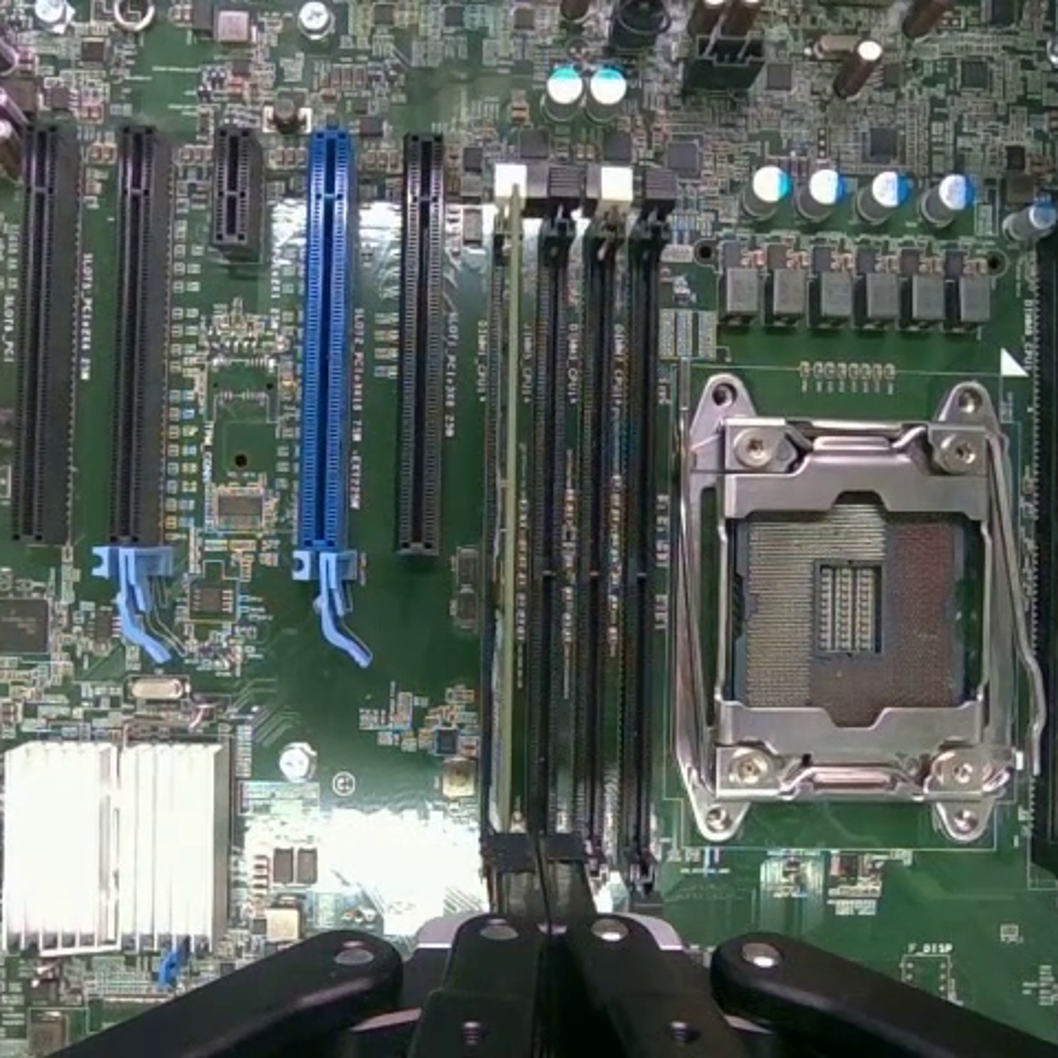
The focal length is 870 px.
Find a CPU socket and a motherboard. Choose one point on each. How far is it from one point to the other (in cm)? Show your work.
CPU socket: pixel (856, 662), depth ≈ 19.1 cm
Motherboard: pixel (375, 435), depth ≈ 19.2 cm
Gap across the image ≈ 11.7 cm
Depth gap = 19.2 - 19.1 = 0.1 cm
Total distance = sqrt(gap across the image^2 + depth gap^2) = sqrt(11.7^2 + 0.1^2) = 11.7 cm
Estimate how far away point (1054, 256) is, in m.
0.19
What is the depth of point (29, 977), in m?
0.19
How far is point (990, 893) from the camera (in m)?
0.19
